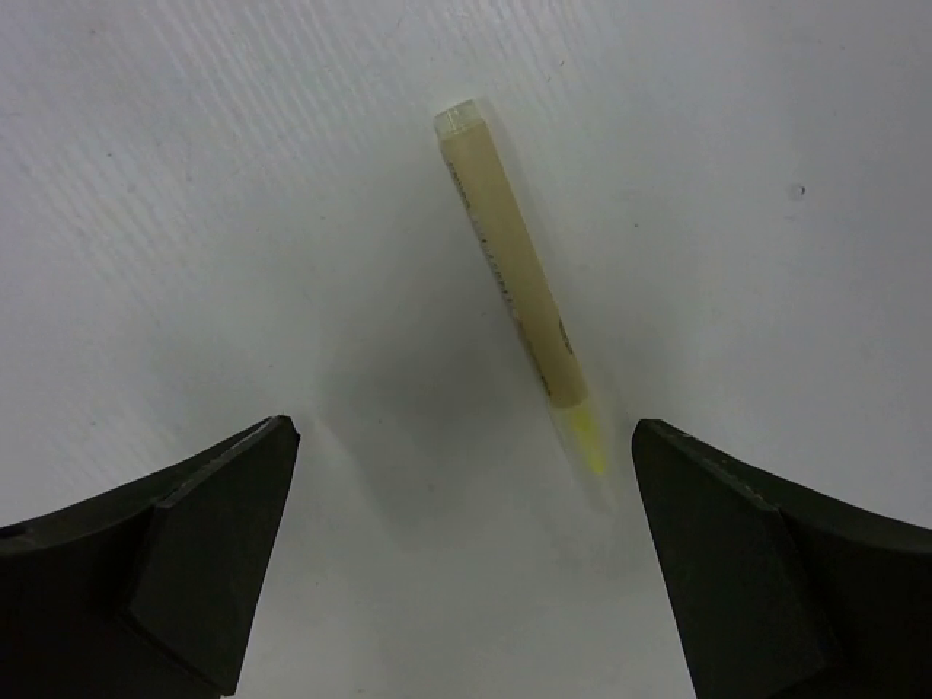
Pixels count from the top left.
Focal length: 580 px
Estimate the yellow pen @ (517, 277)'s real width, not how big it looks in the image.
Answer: 1.2cm.
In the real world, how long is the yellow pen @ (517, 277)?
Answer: 10.9cm.
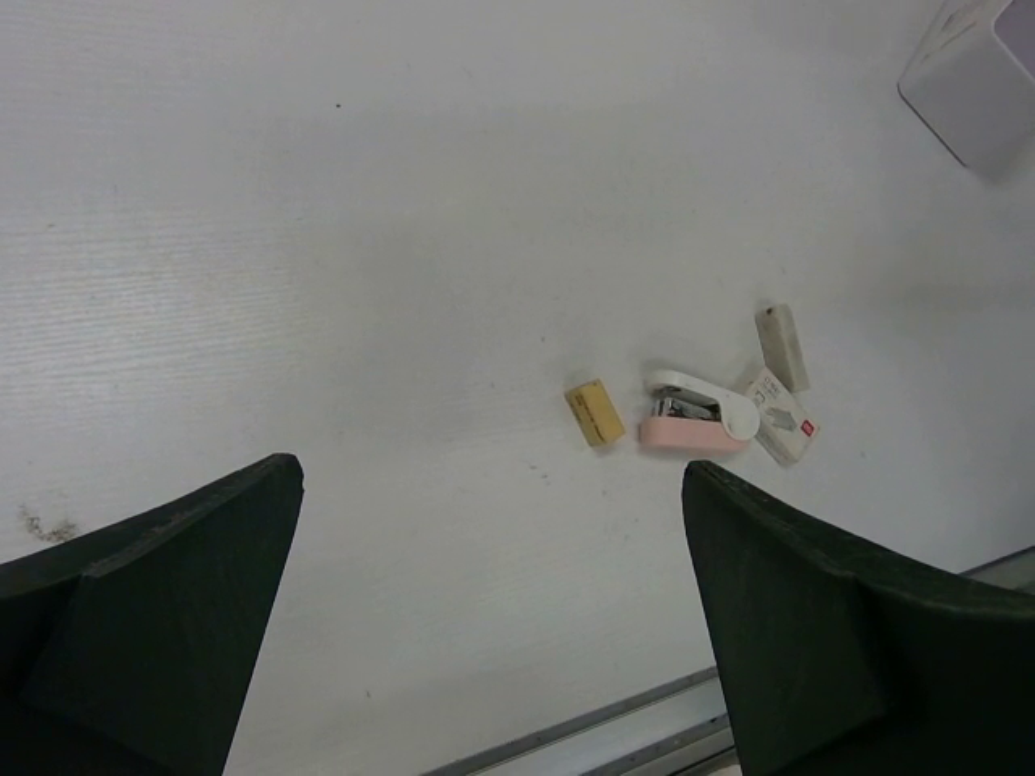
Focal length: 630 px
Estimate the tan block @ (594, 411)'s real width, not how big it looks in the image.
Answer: 2.0cm.
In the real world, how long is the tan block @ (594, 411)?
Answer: 3.4cm.
